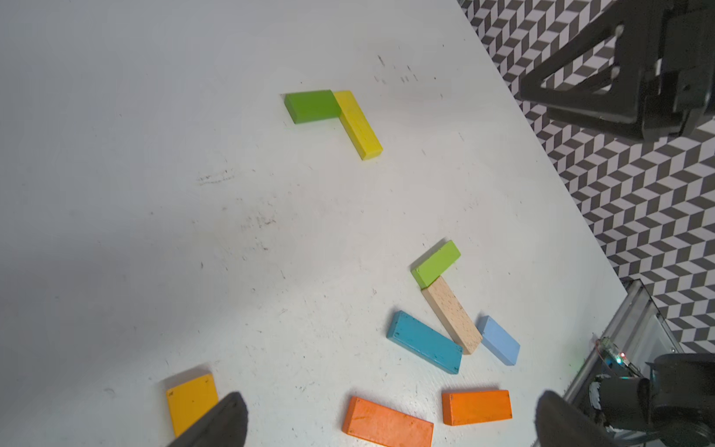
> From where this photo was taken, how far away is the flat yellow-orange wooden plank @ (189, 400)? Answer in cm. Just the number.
22.0
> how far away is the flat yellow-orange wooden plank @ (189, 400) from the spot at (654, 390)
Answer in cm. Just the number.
48.4
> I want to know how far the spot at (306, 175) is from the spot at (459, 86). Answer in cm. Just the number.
38.3
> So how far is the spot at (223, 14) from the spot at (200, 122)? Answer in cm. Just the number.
16.1
